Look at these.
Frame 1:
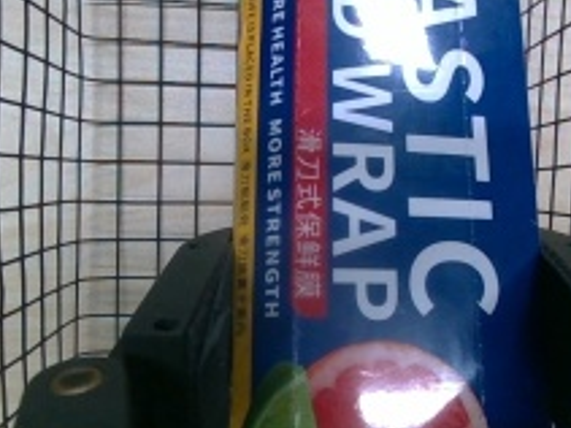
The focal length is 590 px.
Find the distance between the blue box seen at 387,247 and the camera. The blue box seen at 387,247 sits about 3.3 inches away.
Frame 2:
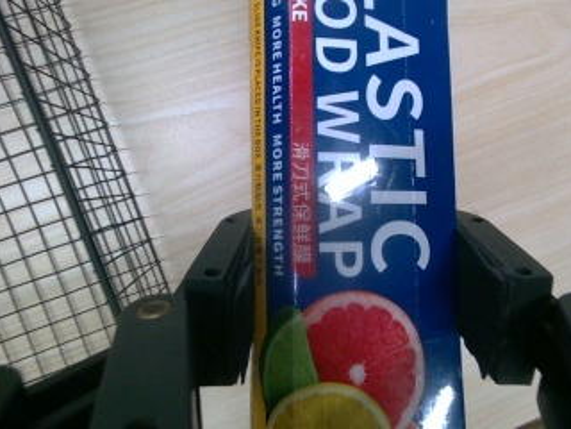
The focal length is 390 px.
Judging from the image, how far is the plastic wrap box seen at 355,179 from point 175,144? Around 6.3 inches.
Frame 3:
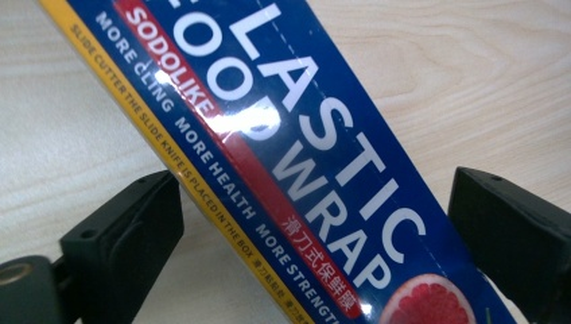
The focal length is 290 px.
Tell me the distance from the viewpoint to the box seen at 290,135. I'd estimate 2.6 inches.
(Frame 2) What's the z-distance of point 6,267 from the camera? It's about 8.6 inches away.
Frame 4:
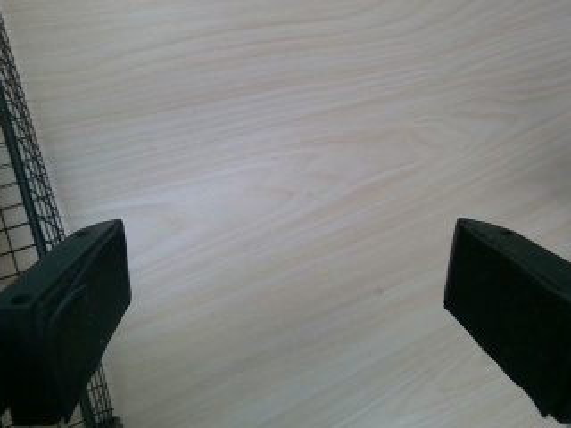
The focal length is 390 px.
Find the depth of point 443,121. About 13.4 inches from the camera.
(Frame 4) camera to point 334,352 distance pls I'd estimate 10.4 inches.
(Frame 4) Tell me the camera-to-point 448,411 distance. That's 11.2 inches.
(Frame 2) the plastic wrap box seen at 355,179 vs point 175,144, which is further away Point 175,144 is further away.
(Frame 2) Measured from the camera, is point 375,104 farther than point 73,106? No.
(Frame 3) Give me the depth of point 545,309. 2.4 inches or so.
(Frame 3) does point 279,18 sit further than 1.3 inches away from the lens Yes.
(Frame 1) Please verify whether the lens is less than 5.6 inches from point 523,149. Yes.
